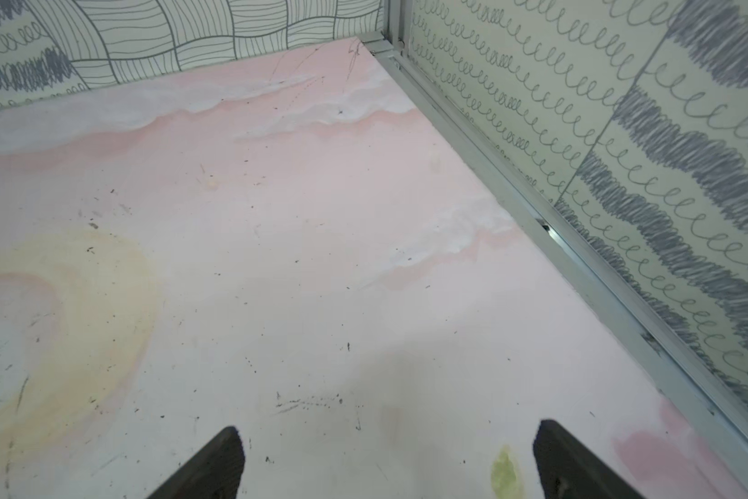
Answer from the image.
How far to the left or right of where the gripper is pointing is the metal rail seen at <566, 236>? 0.171 m to the right
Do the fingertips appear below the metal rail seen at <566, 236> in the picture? yes
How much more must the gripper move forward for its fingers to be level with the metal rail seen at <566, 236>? about 0.211 m
